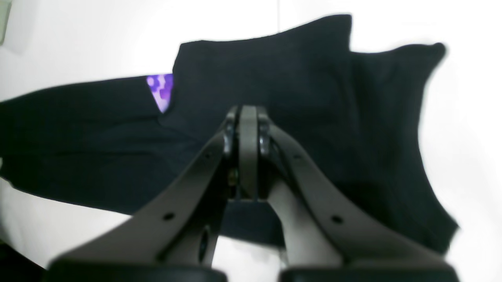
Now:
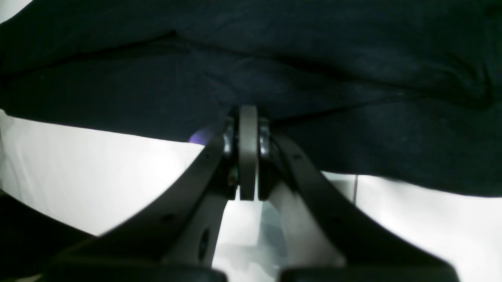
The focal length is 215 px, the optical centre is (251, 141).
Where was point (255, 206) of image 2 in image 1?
hidden
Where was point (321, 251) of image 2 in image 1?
on the gripper
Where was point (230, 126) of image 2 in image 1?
on the gripper
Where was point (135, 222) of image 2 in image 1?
on the gripper
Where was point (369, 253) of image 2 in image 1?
on the gripper
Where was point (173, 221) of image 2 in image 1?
on the gripper
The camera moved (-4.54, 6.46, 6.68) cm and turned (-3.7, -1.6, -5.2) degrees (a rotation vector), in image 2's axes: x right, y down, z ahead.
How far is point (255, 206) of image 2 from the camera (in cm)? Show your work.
Same point in image 1: hidden, so can't triangulate
Depth ≈ 15.9 cm
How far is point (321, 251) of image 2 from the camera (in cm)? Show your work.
Same point in image 1: it moves with the camera, so can't triangulate
Depth ≈ 5.5 cm
